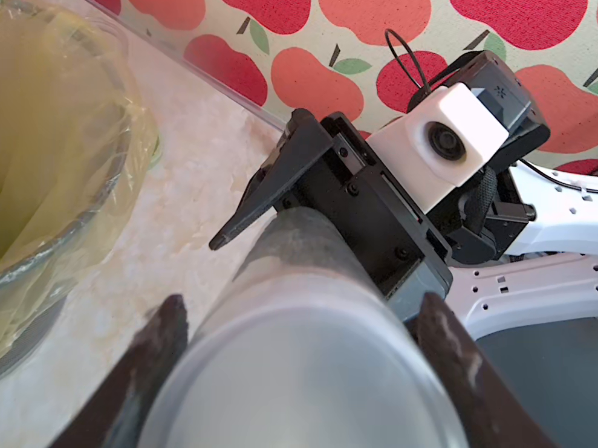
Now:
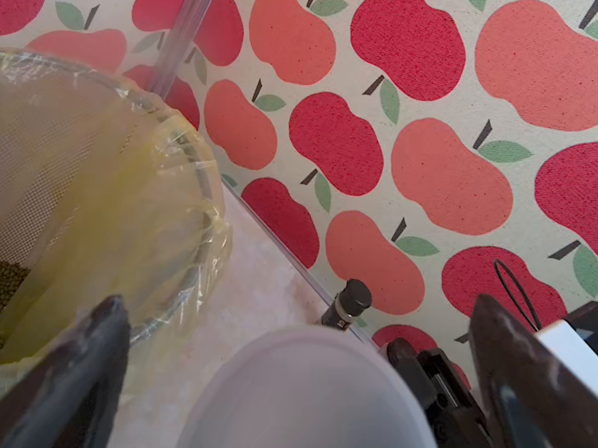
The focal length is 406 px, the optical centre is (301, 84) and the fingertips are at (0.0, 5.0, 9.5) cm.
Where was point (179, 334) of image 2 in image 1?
[117, 212]
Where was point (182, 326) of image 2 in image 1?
[119, 205]
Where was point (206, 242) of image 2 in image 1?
[125, 131]
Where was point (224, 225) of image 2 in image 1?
[139, 111]
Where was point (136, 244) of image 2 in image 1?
[64, 144]
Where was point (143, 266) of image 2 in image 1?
[75, 163]
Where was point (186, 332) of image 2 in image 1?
[129, 205]
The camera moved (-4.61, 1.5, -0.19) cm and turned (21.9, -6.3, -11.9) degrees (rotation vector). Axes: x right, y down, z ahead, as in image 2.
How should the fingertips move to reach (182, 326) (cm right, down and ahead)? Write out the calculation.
Same point in image 1: (119, 205)
Lens distortion: small
Without the rotation = (119, 205) rotated by (-21.9, 6.3, 11.9) degrees = (101, 347)
Parallax in x = 101 - 182 = -81 px
Pixels from centre = 101 - 301 = -200 px
Depth = (focal length * move right - pixels from centre * move ahead) / parallax = (406 * (-4.61) - (-200) * (-0.19)) / (-81) = (-1871.66 - 38) / (-81) = -1909.66 / (-81) = 23.6 cm
Right of the camera ≈ -6.9 cm
Down from the camera ≈ 13.2 cm
Offset = (right, down, depth) - fingertips = (-6.9, 13.2, 23.6) - (0.0, 5.0, 9.5) = (-6.9, 8.2, 14.1) cm
If I closed now, would that point be between the fingertips? no
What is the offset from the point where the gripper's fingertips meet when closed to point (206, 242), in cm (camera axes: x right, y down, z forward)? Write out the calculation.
Same point in image 1: (125, 131)
Lens distortion: small
Without the rotation = (125, 131) rotated by (-21.9, 6.3, 11.9) degrees = (137, 259)
Parallax in x = 137 - 206 = -69 px
Pixels from centre = 137 - 301 = -164 px
Depth = (focal length * move right - pixels from centre * move ahead) / parallax = (406 * (-4.61) - (-164) * (-0.19)) / (-69) = (-1871.66 - 31.16) / (-69) = -1902.82 / (-69) = 27.6 cm
Right of the camera ≈ -6.4 cm
Down from the camera ≈ 10.0 cm
Offset = (right, down, depth) - fingertips = (-6.4, 10.0, 27.6) - (0.0, 5.0, 9.5) = (-6.4, 5.0, 18.1) cm
If I closed now, would that point be between the fingertips? no
